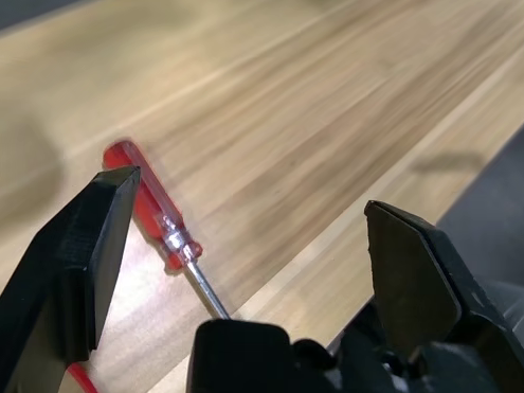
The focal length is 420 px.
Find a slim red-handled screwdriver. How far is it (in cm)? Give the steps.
Position in the image: (161, 218)
Endpoints: (156, 241), (183, 223)
Size in pixels = √((183 - 156)² + (241 - 223)²) = 32 px
True size ≈ 1.9 cm
Distance from the camera = focal length · true size / size in pixels = 420 · 1.9 / 32 = 24.9 cm
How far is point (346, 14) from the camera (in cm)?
35.9
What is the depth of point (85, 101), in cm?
27.8
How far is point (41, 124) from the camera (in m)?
0.266
